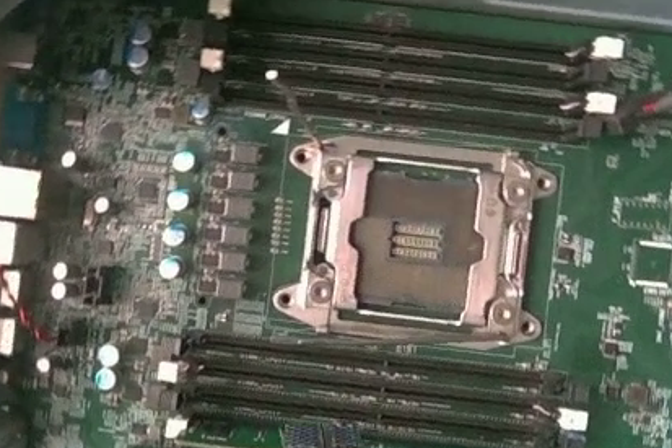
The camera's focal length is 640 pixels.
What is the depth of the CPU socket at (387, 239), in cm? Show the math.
Actual size: about 8.4 cm
Endpoints: (306, 231), (527, 253)
Size in the image = sqrt((527 - 306)^2 + (253 - 231)^2) = 222 px
Depth = focal length * actual size / size in the image = 640 * 8.4 / 222 = 24.2 cm
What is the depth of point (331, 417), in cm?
24.7
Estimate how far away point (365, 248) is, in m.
0.246
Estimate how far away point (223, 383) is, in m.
0.249
